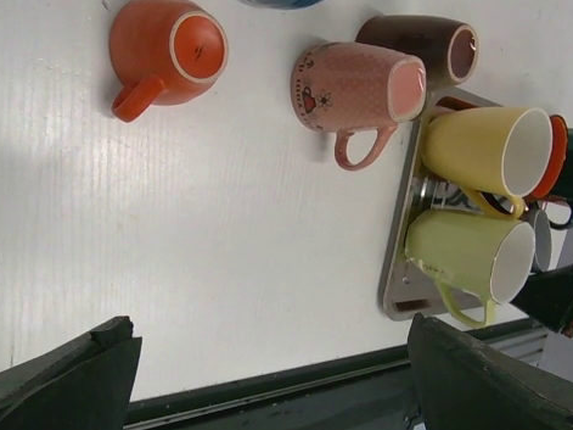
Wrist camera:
<question>Of two statements, 'the yellow mug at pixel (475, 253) is left of the centre' and 'the yellow mug is right of the centre', which is true, the first or the second?</question>
<answer>the second</answer>
<question>Which thirds line could the yellow mug reach without crossing the centre of the frame: left or right?</question>
<answer>right</answer>
